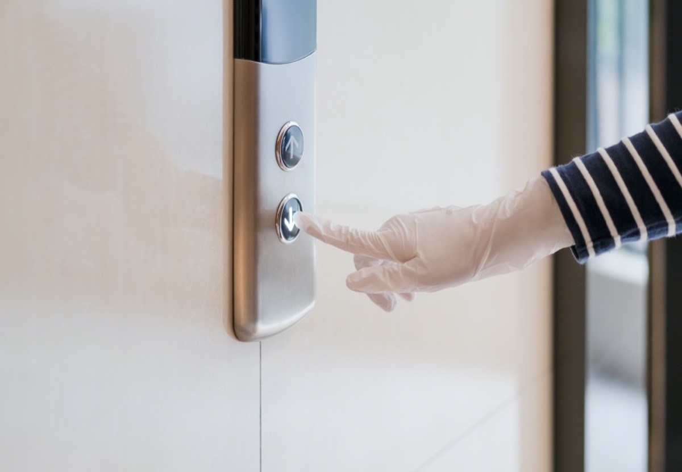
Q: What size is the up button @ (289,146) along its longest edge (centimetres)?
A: Maybe 3.6 centimetres.
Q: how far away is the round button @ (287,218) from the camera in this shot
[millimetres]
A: The round button @ (287,218) sits about 673 millimetres away.
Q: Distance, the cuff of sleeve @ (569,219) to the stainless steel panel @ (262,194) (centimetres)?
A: They're about 23.9 centimetres apart.
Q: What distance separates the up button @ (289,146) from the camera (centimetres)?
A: The up button @ (289,146) sits about 66.3 centimetres away.
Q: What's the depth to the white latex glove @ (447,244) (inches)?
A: The depth is 27.2 inches.
